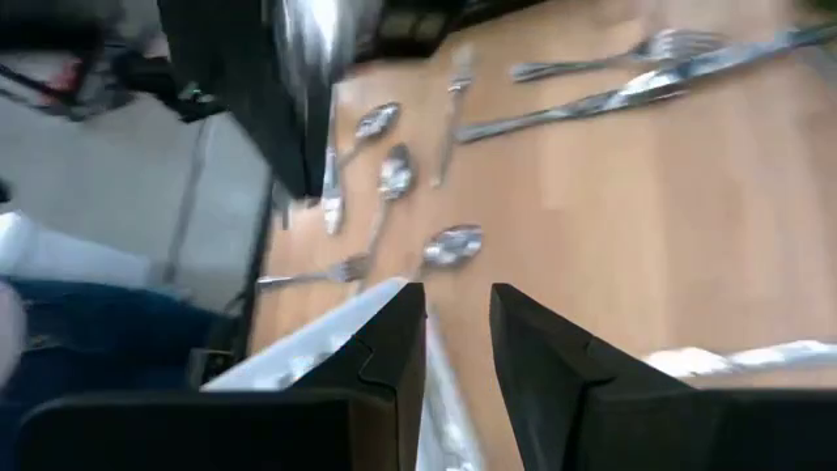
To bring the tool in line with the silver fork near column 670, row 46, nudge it right.
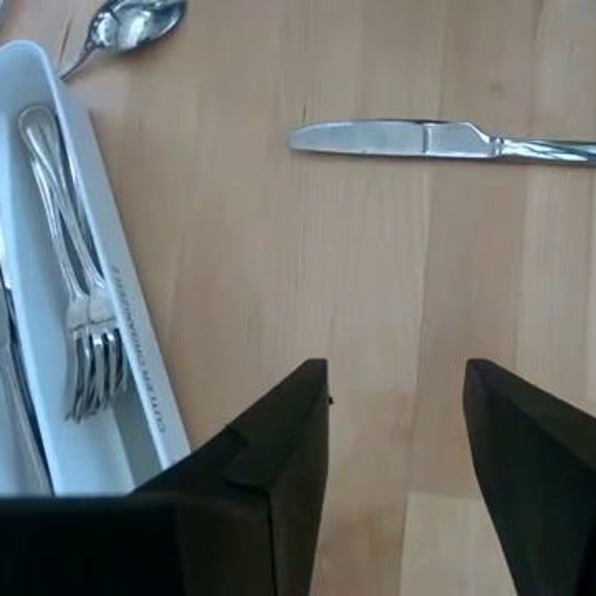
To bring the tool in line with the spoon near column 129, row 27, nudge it left.
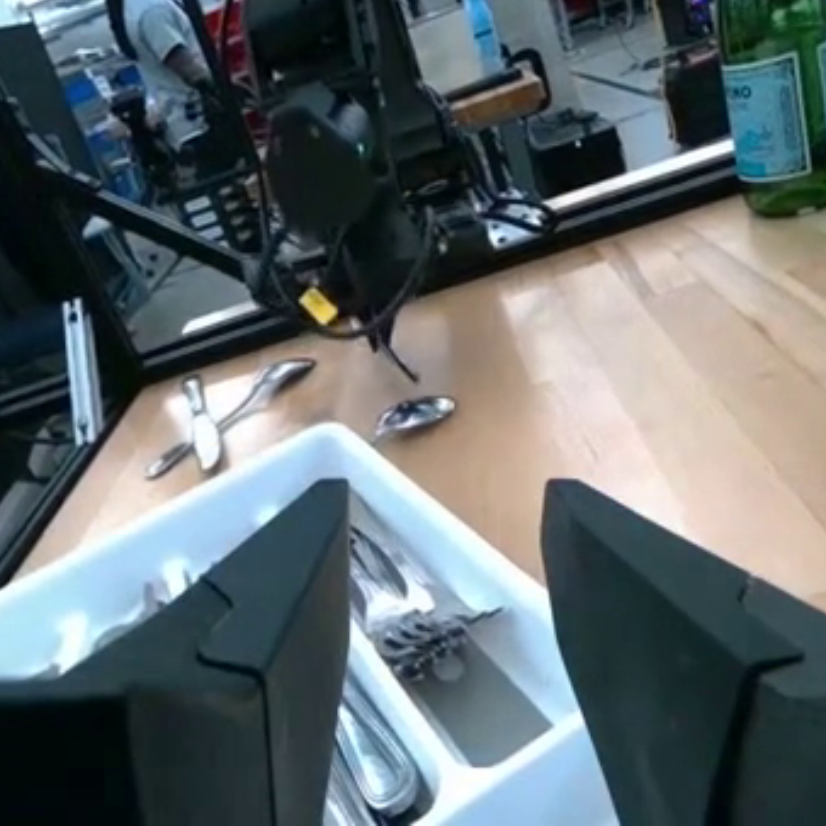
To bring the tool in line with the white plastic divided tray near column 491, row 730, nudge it right.
